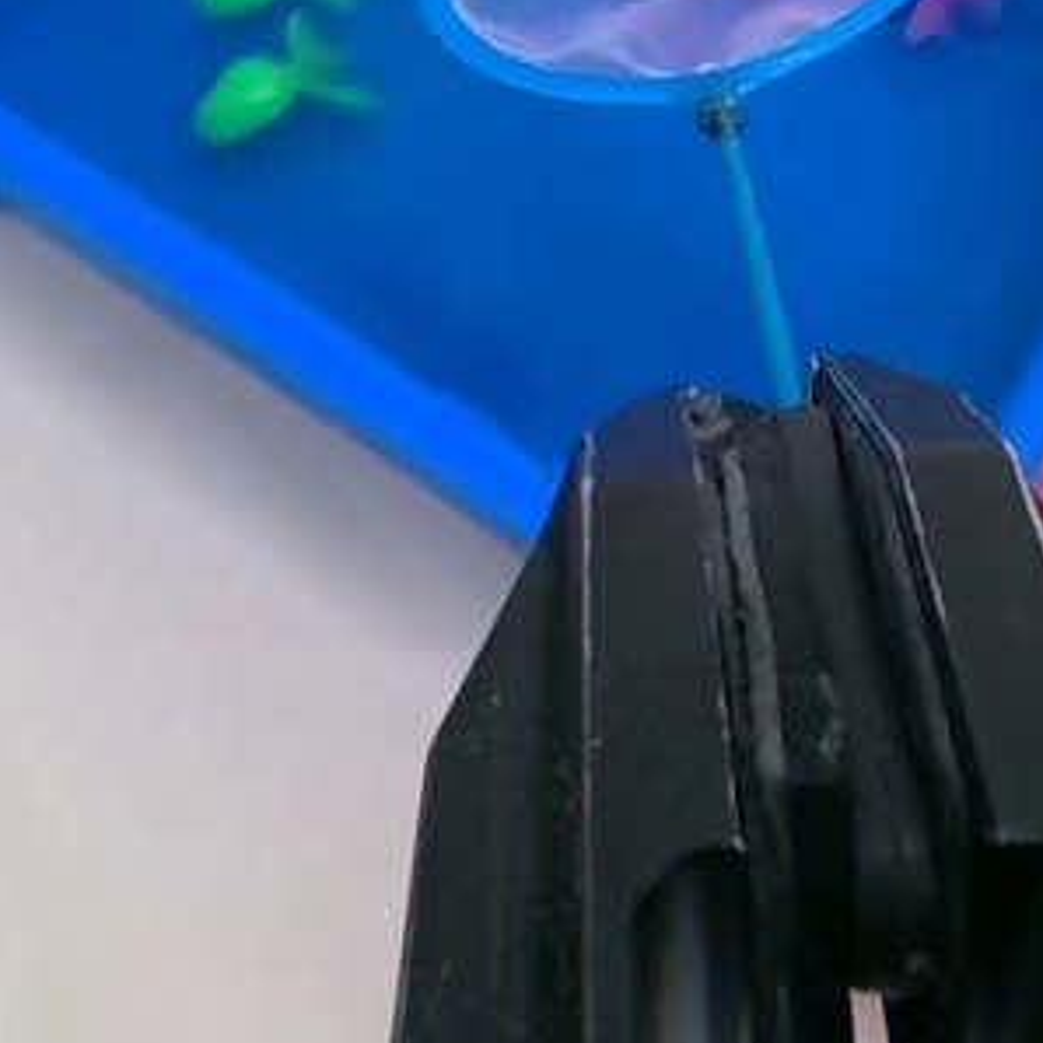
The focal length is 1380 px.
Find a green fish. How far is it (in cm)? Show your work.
Position in the image: (257, 89)
Opposite edges: (230, 146), (338, 57)
Size in pixels = √((338 − 230)² + (146 − 57)²) = 140 px
True size ≈ 3.2 cm
Depth = focal length × true size / size in pixels = 1380 × 3.2 / 140 = 31.5 cm
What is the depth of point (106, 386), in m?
0.30
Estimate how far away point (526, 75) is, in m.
0.20
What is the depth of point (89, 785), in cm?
26.1
